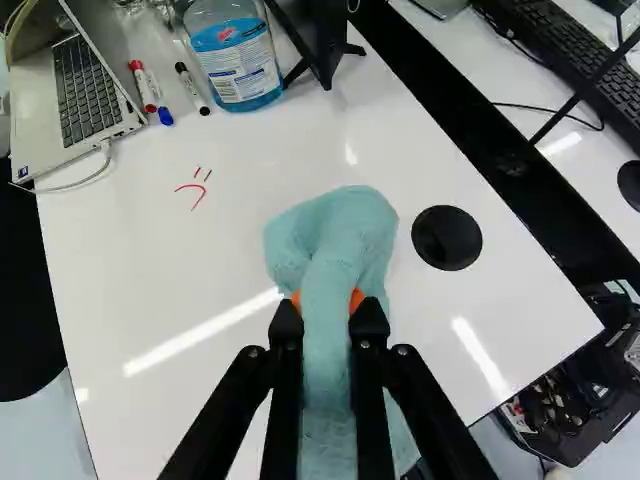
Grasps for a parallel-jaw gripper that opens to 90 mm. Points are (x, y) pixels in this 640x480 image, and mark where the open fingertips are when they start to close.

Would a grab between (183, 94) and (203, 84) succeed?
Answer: Yes

